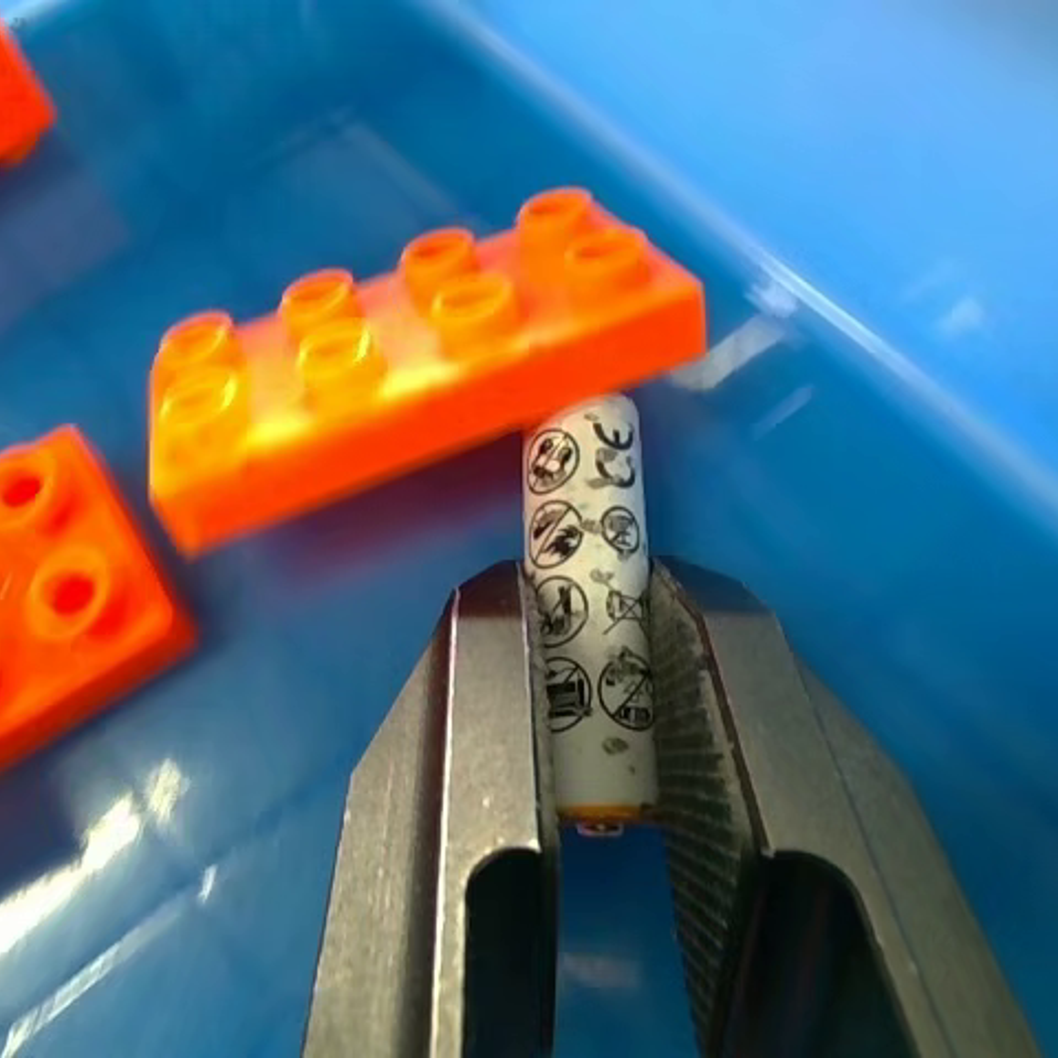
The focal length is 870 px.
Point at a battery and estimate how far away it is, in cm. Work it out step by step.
Location: (589, 591)
Edges: (575, 407), (605, 831)
Apparent span = sqrt((605 - 575)^2 + (831 - 407)^2) = 425 px
Physical span ≈ 4.5 cm
Distance = focal length * physical span / apparent span = 870 * 4.5 / 425 = 9.2 cm
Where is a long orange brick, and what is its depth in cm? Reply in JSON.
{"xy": [417, 395], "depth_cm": 9.8}
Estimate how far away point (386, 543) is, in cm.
11.2
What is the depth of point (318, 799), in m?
0.099
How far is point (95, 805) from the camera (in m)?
0.100
